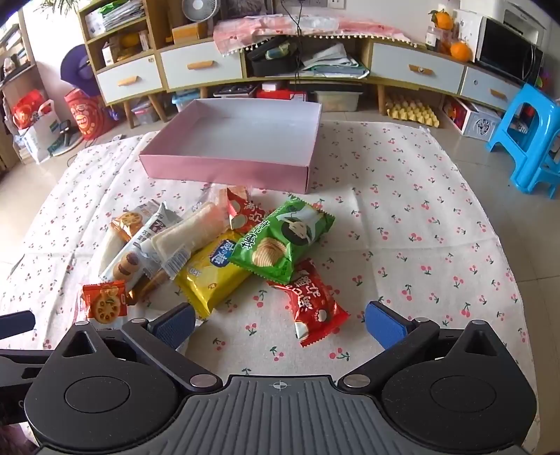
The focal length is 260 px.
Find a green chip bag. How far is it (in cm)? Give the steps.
Position in the image: (271, 248)
Edges: (260, 222), (303, 255)
Size in the image = √((303 − 260)² + (255 − 222)²) = 54 px
True size ≈ 4.8 cm
Depth = focal length × true size ÷ size in the image = 260 × 4.8 ÷ 54 = 23.1 cm
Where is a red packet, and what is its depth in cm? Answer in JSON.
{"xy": [317, 315], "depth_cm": 21.7}
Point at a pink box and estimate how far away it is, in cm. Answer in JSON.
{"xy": [253, 142], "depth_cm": 41.1}
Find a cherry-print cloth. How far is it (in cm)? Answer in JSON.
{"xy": [411, 240], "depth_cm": 28.4}
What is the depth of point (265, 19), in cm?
80.5
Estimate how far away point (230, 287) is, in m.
0.25
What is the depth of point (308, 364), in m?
0.21
